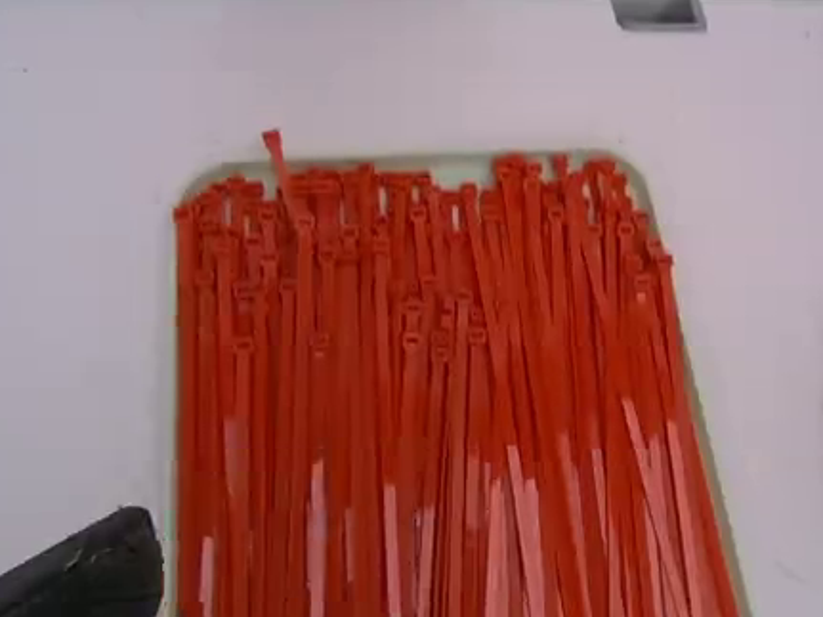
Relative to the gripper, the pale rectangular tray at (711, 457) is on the right.
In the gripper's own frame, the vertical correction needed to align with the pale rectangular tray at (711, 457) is 0.184 m down.
